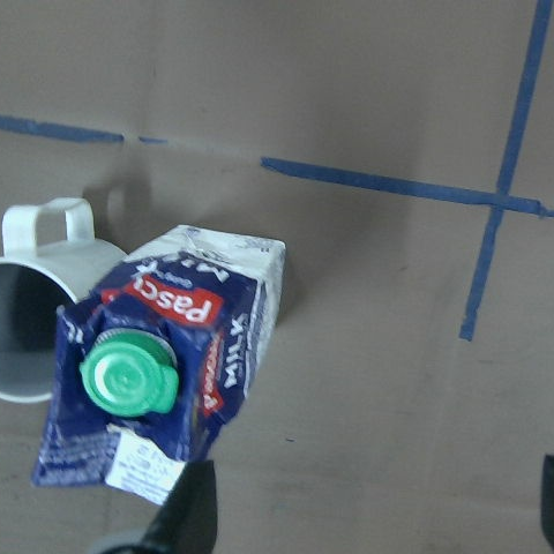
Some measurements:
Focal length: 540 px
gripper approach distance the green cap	4 cm.
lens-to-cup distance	33 cm.
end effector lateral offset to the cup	Left: 21 cm.
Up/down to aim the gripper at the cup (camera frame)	Up.
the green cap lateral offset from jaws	Left: 9 cm.
